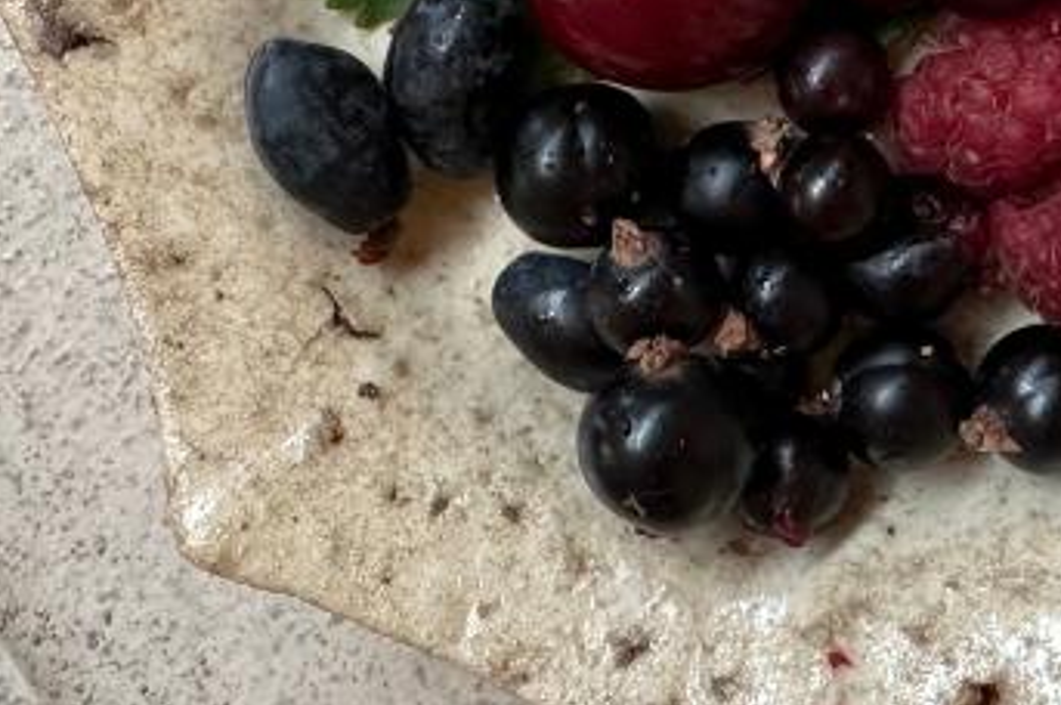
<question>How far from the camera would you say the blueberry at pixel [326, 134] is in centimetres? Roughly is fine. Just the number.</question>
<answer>23</answer>
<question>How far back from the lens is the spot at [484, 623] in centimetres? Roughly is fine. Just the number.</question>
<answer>23</answer>
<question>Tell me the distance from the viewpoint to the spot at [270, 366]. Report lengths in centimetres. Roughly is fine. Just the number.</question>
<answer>24</answer>
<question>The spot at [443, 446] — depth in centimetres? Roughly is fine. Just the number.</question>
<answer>24</answer>
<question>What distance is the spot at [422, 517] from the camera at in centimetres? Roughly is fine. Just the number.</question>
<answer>24</answer>
